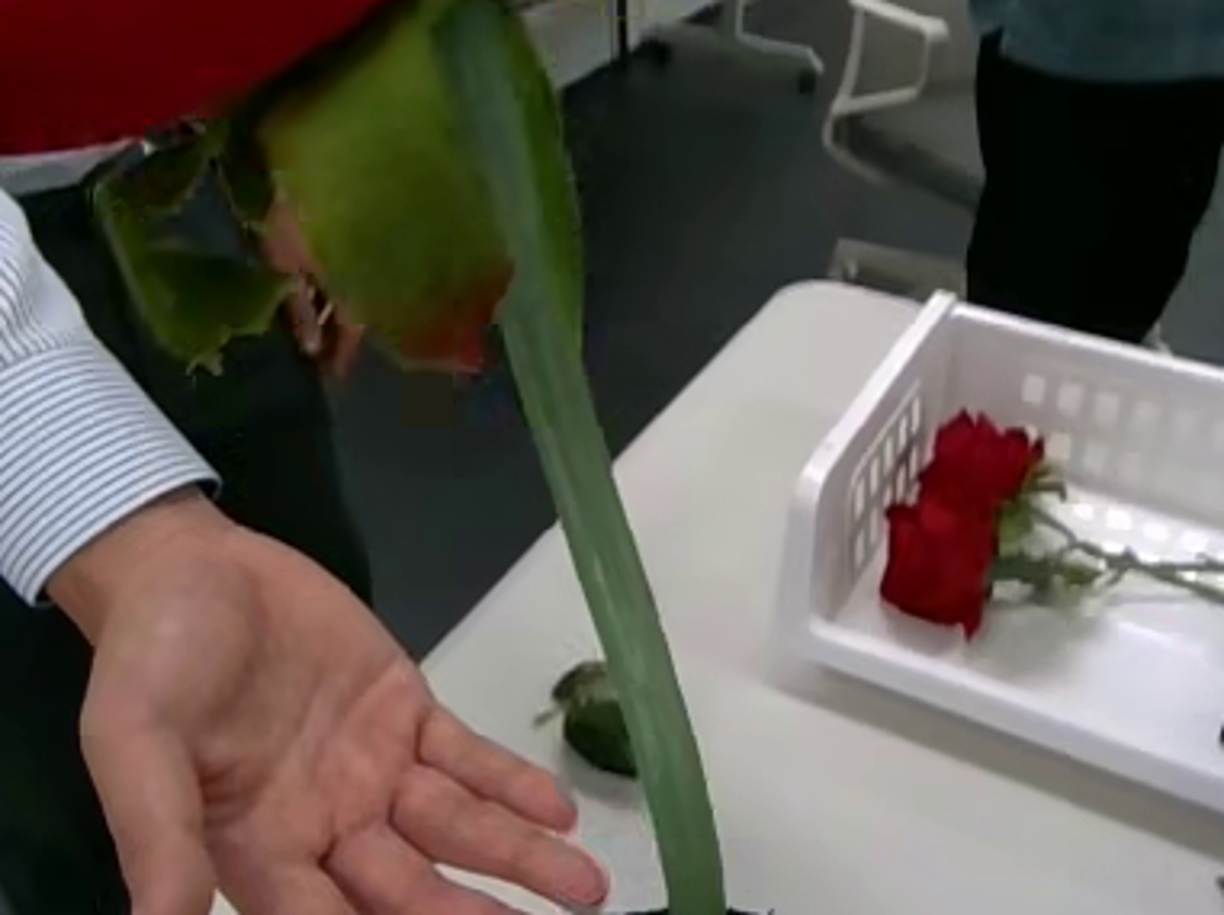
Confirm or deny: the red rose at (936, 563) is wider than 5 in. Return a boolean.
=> False
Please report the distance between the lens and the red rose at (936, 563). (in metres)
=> 0.73 m.
